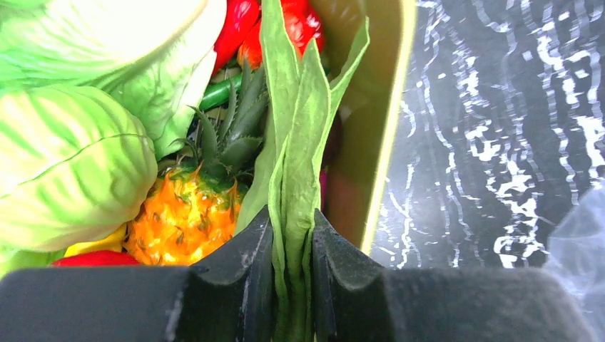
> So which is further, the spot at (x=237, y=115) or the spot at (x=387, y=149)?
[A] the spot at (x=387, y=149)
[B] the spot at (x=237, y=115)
[B]
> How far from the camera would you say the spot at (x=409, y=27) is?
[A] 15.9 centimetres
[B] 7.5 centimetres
[A]
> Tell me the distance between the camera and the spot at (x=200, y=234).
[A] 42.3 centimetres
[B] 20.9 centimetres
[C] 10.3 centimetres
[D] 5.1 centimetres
[B]
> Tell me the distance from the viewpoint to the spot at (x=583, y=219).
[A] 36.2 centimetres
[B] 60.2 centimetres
[A]
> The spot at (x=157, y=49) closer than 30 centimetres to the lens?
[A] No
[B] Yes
[B]
